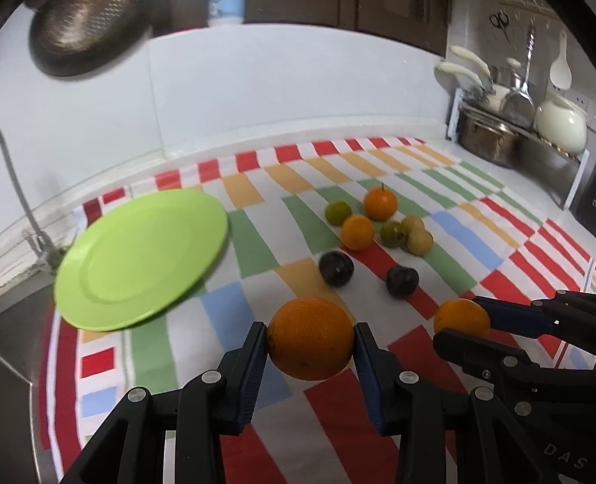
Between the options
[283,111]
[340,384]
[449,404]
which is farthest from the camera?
[283,111]

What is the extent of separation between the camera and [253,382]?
0.086 meters

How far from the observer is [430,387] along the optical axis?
6.7 cm

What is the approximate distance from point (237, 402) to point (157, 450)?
33mm

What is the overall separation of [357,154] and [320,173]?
4.89 inches

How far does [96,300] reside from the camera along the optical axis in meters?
0.191

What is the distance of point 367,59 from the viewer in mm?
419

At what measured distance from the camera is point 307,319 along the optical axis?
0.107 metres

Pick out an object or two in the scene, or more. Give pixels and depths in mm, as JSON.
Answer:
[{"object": "striped cloth", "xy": [502, 272], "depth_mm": 221}, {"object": "bigger orange", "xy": [311, 337], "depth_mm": 103}]

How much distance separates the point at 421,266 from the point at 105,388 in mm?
301

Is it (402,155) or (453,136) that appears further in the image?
(453,136)

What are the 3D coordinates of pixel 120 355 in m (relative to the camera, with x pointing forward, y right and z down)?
(0.158, -0.146, 0.088)

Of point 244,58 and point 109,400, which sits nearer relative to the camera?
point 109,400

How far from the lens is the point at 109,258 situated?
24.2 centimetres

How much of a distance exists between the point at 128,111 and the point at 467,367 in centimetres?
47.4

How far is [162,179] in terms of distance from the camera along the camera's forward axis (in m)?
0.366

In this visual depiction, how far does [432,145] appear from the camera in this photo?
541mm

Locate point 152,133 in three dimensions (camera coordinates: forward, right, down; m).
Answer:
(0.337, -0.230, -0.176)
